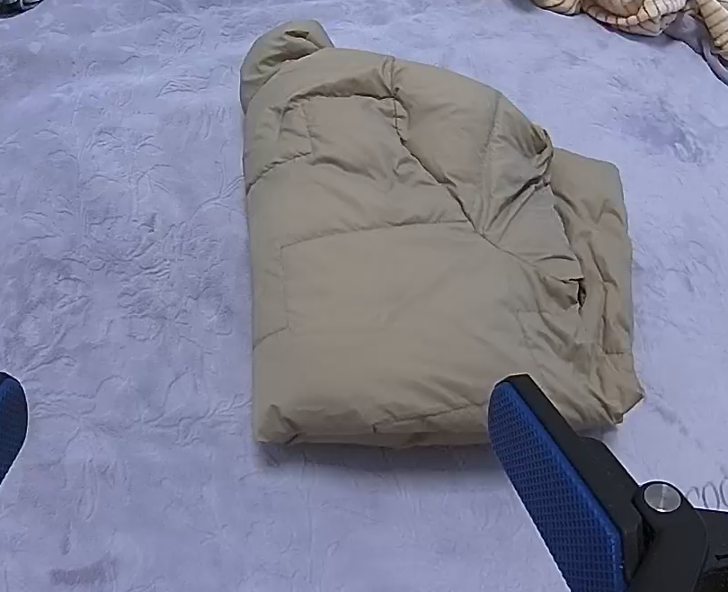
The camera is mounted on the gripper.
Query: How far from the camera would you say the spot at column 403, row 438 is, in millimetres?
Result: Close to 338 mm.
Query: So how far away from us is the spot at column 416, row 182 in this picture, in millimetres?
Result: That's 381 mm.
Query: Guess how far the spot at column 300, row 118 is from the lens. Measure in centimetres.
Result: The depth is 40.2 cm.
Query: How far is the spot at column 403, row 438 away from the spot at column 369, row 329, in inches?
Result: Straight line: 2.8 in.
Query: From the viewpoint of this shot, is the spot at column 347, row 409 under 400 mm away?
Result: Yes.
